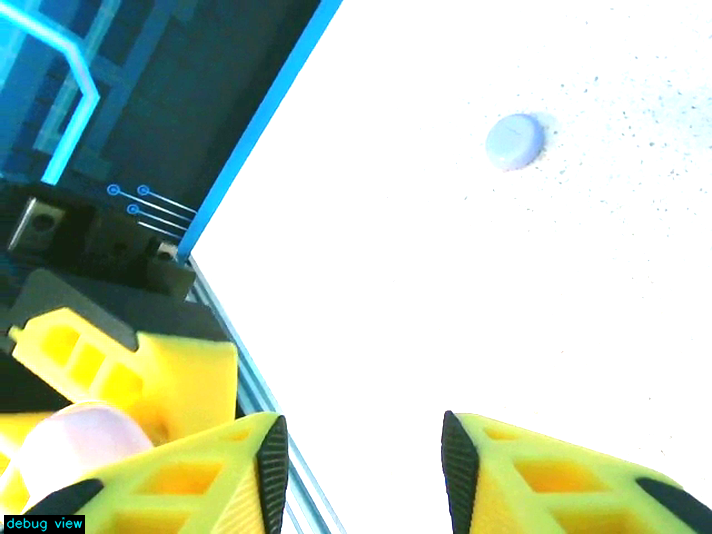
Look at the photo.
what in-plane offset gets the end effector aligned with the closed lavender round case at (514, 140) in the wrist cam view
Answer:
right by 13.1 cm / up by 0.9 cm
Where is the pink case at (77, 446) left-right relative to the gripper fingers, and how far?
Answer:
left by 5.7 cm
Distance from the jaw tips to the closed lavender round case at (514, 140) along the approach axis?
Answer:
approx. 31.4 cm
